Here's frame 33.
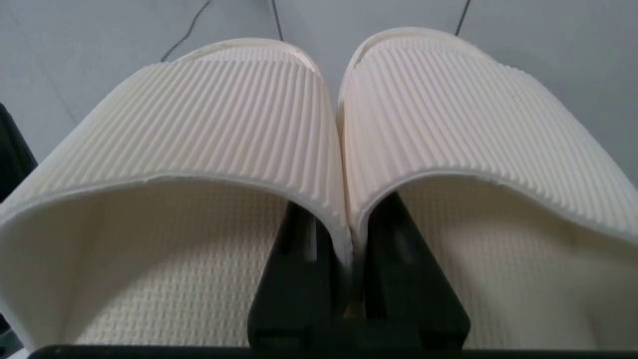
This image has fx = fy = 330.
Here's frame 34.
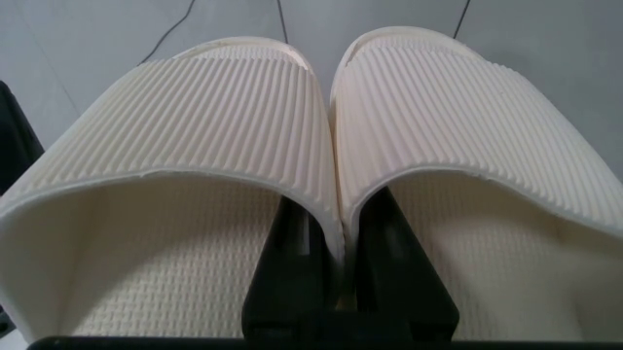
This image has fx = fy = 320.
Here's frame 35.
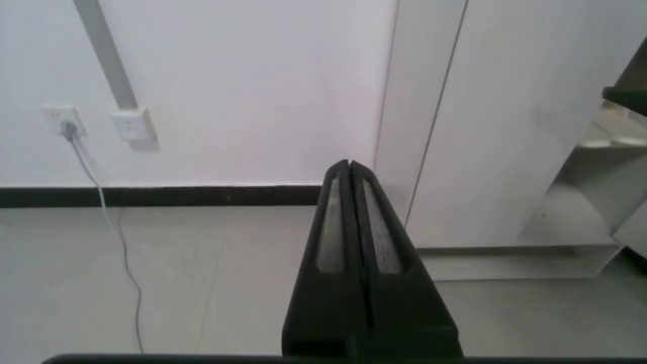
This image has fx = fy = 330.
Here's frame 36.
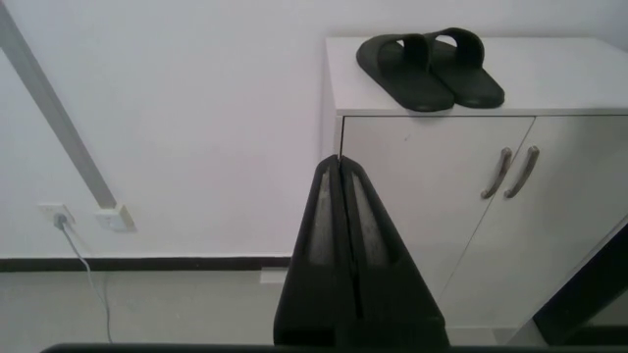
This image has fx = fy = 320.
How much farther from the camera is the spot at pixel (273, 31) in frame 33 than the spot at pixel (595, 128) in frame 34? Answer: 11.4 cm
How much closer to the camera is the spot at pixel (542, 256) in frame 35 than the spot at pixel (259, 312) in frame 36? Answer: 15.3 cm
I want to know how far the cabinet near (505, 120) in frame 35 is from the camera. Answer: roughly 51.3 cm
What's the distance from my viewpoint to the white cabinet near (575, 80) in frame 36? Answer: roughly 50.5 cm
